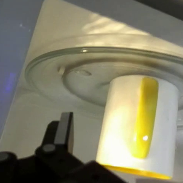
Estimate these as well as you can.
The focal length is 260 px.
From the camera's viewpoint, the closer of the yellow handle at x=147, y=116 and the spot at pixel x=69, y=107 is the yellow handle at x=147, y=116.
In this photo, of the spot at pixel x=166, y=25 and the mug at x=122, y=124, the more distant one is the mug at x=122, y=124.
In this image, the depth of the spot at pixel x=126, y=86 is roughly 28 centimetres.
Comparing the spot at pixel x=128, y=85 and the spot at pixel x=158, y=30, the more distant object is the spot at pixel x=128, y=85.
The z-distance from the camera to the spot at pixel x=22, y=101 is 43 centimetres.
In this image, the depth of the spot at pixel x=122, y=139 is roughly 26 centimetres.
